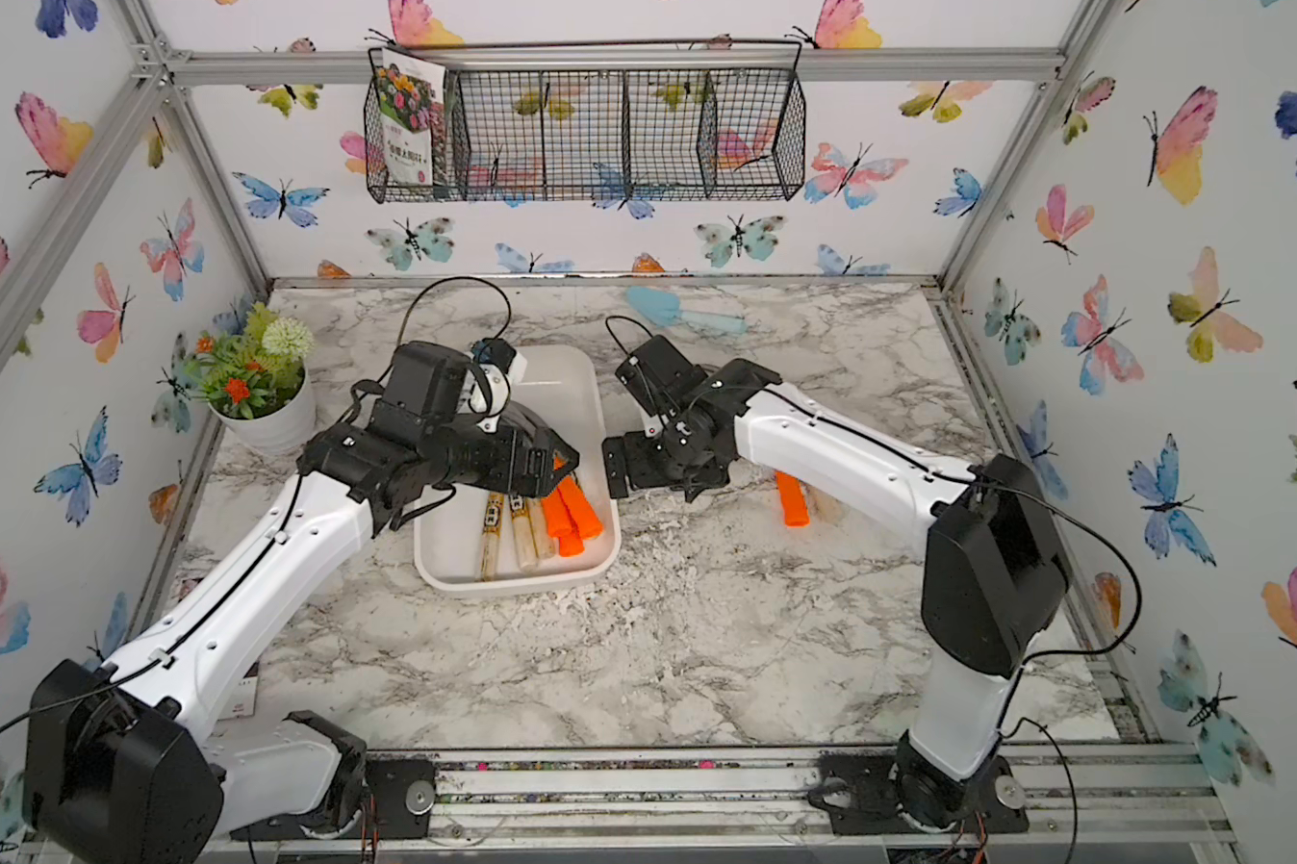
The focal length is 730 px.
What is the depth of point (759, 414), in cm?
60.0
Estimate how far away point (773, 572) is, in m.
0.91
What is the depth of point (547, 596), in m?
0.89
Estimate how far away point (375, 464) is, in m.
0.55
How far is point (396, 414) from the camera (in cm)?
60.4
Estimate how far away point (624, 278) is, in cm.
127.9
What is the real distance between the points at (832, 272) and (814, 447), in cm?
78.9
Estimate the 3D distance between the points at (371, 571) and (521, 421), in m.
0.28
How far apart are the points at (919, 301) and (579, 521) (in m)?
0.71
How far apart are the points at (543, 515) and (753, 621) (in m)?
0.29
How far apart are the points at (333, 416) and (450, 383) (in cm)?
51.8
